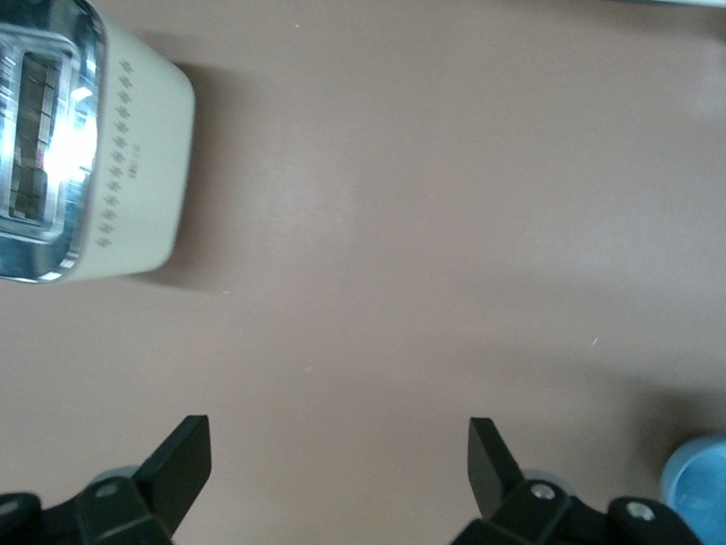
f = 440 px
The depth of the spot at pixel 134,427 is 577 millimetres.
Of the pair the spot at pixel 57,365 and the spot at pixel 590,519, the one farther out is the spot at pixel 57,365.
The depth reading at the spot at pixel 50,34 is 359 millimetres.
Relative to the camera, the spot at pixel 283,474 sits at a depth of 562 millimetres.
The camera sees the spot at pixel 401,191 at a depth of 512 millimetres.
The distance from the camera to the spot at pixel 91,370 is 575 millimetres.
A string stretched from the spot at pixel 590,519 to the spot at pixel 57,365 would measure 668 millimetres.
